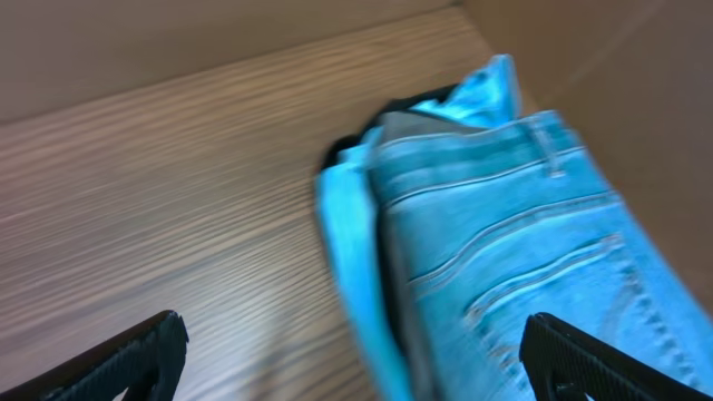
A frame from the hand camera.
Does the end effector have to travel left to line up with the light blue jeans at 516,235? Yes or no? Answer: No
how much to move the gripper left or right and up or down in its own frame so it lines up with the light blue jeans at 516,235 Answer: 0.113 metres to the right / 0.056 metres down
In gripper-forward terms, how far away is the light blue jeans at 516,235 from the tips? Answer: 0.147 metres
